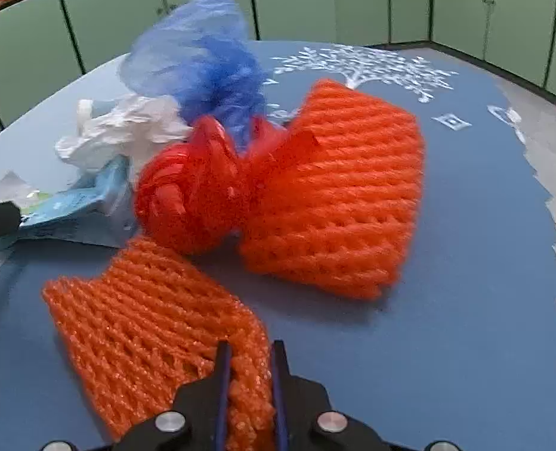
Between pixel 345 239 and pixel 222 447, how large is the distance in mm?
88

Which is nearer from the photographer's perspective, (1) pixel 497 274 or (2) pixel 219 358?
(2) pixel 219 358

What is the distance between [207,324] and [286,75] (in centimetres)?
31.3

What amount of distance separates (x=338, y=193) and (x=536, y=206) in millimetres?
156

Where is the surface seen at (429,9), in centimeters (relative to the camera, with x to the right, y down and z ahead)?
(106.6, -151.8, 205.6)

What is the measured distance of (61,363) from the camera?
0.457 feet

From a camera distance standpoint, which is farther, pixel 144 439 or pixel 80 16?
pixel 80 16

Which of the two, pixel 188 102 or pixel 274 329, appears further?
pixel 188 102

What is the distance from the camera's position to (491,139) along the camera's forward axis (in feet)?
0.83

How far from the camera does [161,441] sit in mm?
63

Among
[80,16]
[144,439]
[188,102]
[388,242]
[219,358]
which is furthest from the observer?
[80,16]

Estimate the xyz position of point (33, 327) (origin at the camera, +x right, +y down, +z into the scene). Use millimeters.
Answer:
(-127, 51, 154)

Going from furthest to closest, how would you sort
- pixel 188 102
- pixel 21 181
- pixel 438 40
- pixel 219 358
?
pixel 438 40
pixel 21 181
pixel 188 102
pixel 219 358

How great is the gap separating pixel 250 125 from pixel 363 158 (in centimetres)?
7.1

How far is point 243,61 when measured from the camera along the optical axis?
19.4 cm

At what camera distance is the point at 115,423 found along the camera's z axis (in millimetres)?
102

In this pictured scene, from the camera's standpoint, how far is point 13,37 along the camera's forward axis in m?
1.07

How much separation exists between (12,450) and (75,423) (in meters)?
0.04

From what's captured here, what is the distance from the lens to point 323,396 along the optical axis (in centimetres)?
8.7

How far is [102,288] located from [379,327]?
0.12 m

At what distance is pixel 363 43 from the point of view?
2.00 m

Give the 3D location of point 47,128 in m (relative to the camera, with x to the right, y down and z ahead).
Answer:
(-0.265, -0.121, 0.356)

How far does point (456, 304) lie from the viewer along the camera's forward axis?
151 millimetres
